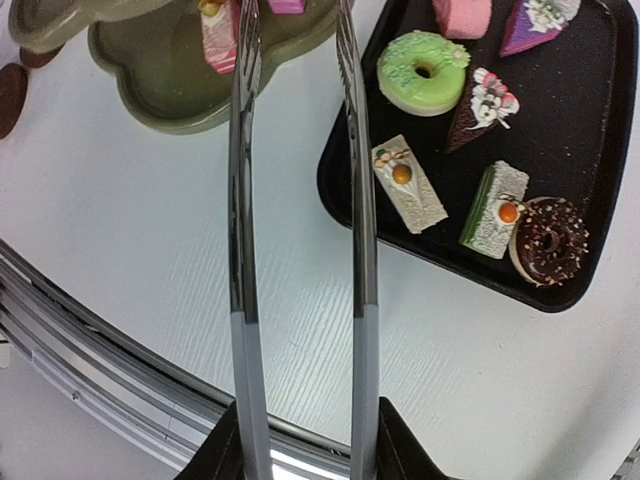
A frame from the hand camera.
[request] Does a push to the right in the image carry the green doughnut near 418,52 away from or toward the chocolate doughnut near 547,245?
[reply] toward
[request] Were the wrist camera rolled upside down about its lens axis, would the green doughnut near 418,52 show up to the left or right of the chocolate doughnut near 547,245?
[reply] right
